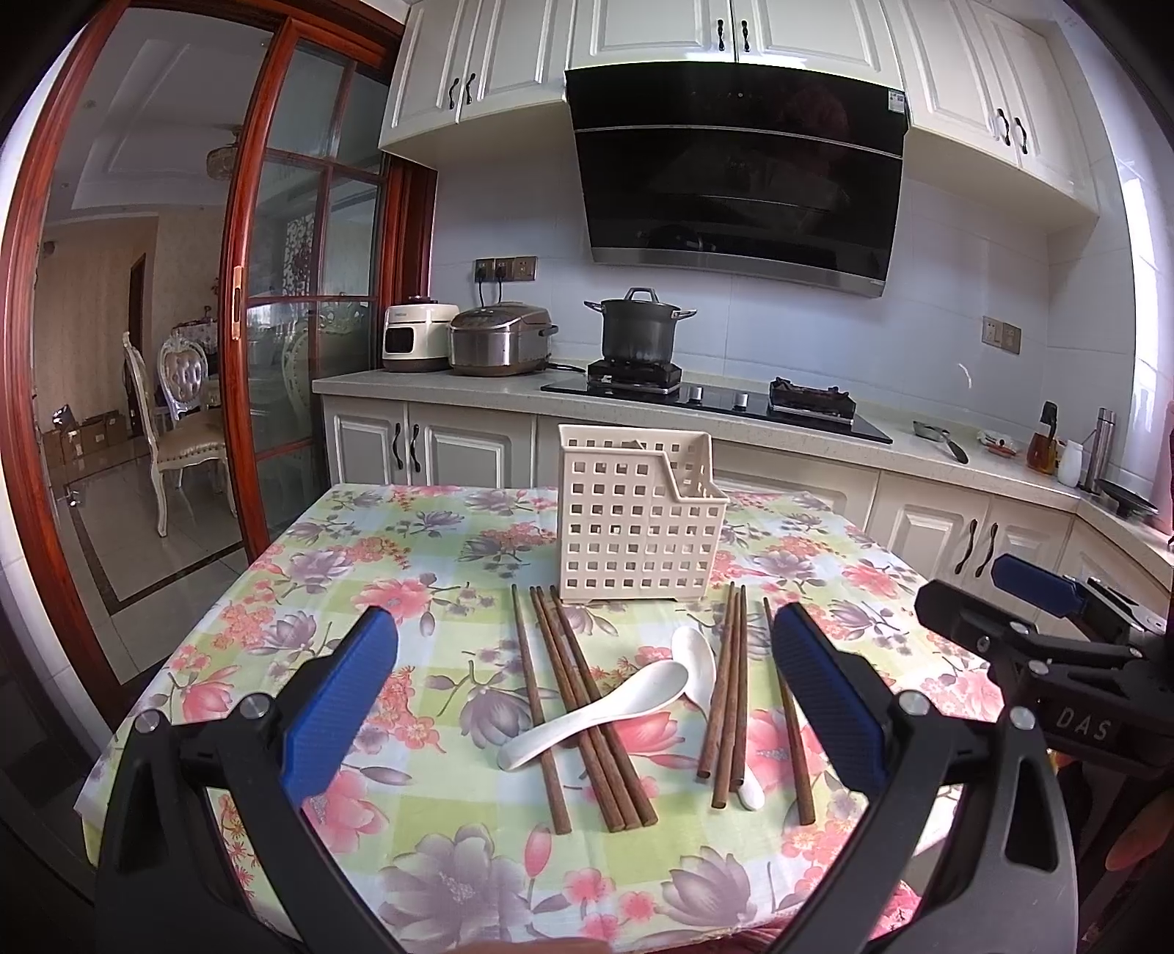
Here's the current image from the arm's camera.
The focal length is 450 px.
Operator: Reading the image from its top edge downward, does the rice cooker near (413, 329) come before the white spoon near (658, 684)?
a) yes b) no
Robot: a) yes
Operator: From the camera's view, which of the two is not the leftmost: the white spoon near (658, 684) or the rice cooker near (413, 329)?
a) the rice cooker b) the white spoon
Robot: b) the white spoon
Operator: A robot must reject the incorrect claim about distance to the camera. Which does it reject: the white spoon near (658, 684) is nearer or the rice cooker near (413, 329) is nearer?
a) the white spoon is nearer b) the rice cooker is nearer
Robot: b) the rice cooker is nearer
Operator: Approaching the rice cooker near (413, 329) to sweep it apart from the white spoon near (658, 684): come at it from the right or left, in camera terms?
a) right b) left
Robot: a) right
